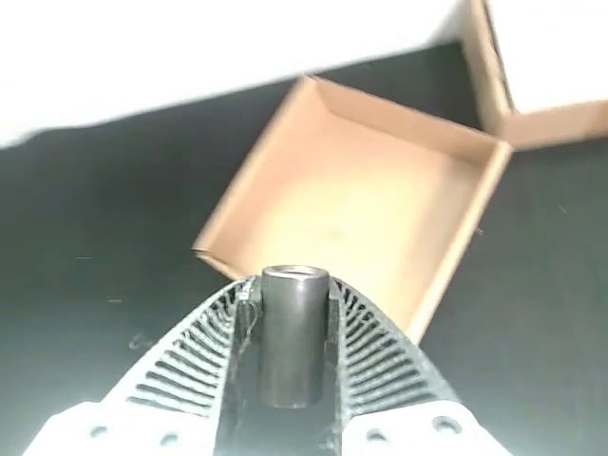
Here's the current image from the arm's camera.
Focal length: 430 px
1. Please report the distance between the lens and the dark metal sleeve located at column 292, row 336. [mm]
122 millimetres
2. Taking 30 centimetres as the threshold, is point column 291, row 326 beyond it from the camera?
nope
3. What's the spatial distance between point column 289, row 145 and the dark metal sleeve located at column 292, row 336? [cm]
24.0 centimetres
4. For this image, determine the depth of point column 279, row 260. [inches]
12.7 inches
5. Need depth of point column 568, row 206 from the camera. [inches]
11.2 inches
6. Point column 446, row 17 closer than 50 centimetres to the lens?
yep
